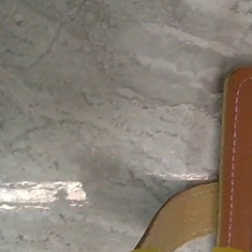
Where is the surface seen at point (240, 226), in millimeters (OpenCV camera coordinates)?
(42, 37, 150)

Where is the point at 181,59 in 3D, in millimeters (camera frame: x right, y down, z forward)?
(18, -21, 130)

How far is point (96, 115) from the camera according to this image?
130 millimetres

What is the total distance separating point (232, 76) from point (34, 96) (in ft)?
0.197

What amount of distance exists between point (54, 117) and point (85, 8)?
0.108 feet

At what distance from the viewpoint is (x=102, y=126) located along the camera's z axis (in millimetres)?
132

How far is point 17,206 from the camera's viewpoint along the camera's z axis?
0.135 meters

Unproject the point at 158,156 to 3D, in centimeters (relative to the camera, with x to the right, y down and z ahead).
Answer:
(1.1, 1.0, 14.0)

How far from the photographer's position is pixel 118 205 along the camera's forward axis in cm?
14.3

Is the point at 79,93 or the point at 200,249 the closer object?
the point at 79,93

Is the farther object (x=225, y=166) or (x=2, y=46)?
(x=225, y=166)

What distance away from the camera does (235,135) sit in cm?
13.8

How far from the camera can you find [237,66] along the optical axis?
133 mm

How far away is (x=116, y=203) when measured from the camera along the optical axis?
0.142 metres

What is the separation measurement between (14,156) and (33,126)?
0.034 feet

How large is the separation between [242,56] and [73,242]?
83mm

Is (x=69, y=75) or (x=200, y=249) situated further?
(x=200, y=249)

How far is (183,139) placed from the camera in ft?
0.460

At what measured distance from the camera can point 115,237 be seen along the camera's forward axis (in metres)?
0.147

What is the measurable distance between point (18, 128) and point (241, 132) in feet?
0.231
